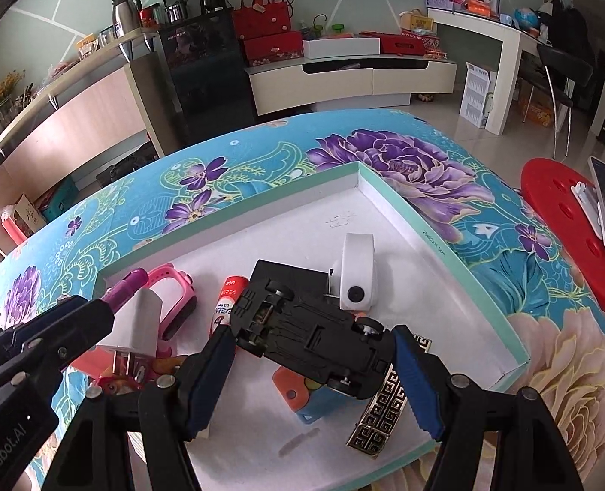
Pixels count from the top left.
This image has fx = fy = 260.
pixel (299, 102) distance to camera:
119.9 cm
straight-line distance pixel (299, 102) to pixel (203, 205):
114.9 cm
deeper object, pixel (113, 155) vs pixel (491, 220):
pixel (113, 155)
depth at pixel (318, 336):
10.6 cm
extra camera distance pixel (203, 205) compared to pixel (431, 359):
19.8 cm
